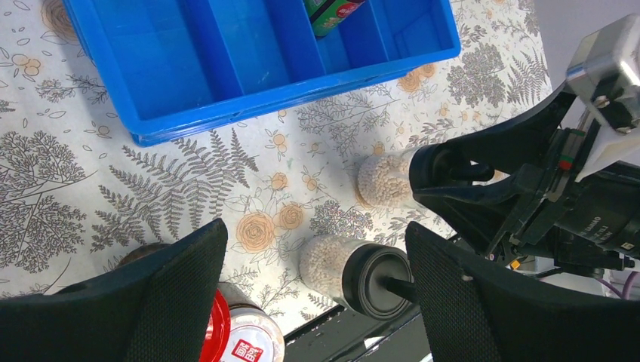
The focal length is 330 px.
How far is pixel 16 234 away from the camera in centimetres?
23.8

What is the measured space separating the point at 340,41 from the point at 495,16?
0.339 metres

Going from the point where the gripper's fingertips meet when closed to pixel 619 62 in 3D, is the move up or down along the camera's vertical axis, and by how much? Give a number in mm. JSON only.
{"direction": "up", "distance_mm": 74}

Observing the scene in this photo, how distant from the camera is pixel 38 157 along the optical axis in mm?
246

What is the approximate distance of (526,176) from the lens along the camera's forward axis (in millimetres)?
191

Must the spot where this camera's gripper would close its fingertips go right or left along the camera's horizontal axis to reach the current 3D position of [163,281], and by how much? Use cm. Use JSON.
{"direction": "left", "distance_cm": 4.1}

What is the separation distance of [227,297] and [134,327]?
7.75 inches

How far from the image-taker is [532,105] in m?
0.587

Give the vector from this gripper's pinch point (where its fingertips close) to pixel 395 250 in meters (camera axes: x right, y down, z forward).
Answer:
(0.064, 0.037, 0.125)

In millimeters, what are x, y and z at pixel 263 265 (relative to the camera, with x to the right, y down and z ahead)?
(-59, 82, 329)

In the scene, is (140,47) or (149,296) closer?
(149,296)

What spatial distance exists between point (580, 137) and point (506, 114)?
393 mm

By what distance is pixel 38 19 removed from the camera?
250mm

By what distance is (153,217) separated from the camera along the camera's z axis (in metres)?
0.283

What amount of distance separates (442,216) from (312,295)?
6.47 inches

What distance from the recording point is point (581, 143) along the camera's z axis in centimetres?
19.4

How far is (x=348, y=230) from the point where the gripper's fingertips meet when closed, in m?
0.236

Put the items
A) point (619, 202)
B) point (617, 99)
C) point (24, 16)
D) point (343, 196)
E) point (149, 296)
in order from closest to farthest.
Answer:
point (149, 296), point (617, 99), point (619, 202), point (24, 16), point (343, 196)

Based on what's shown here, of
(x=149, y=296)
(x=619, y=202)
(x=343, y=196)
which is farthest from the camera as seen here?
(x=343, y=196)

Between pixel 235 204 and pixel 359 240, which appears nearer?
pixel 359 240

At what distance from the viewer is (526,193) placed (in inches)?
7.42

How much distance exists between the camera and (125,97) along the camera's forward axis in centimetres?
20.3

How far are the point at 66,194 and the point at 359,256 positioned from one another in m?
0.239

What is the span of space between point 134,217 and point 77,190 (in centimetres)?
4.7

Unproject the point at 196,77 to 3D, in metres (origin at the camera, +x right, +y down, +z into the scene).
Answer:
(-0.117, -0.100, 0.301)

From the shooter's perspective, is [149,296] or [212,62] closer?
[149,296]

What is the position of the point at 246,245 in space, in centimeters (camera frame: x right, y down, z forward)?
(-7.5, 6.0, 32.2)
